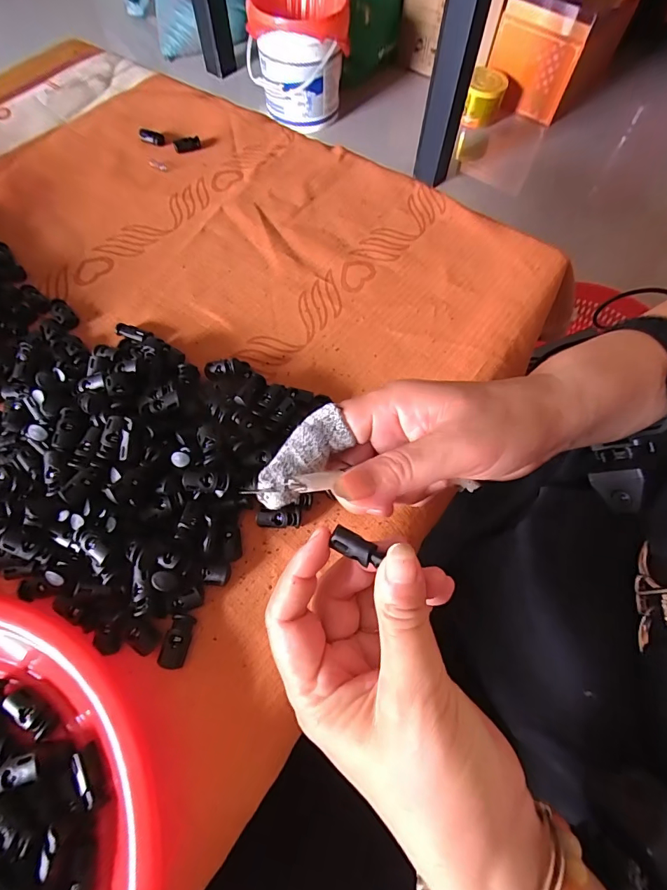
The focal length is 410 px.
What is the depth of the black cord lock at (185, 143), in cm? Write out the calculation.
Endpoints: (174, 147), (201, 141)
Physical size ~ 2.8 cm
Size in pixels = sqrt((201 - 174)**2 + (147 - 141)**2) = 28 px
Depth = focal length * physical size / size in pixels = 410 * 2.8 / 28 = 41.0 cm
